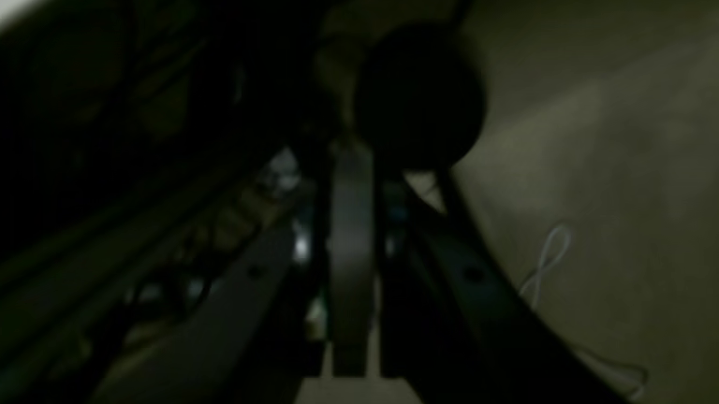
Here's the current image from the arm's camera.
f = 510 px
Query: How far does the camera sit from the surface at 362,255, in mm? Digits only.
Result: 90
Query: How far does the camera sit from the surface at 346,223, in mm? Digits only.
Result: 92
Query: How far does the camera sit from the surface at 346,269, in mm? Digits only.
Result: 90
Query: How far does the camera sit from the surface at 271,259, in mm? Digits only.
Result: 85
Query: What's the as-the-crow-flies distance from the surface at 346,223 to the surface at 346,269, in mm? Digits only.
Result: 8
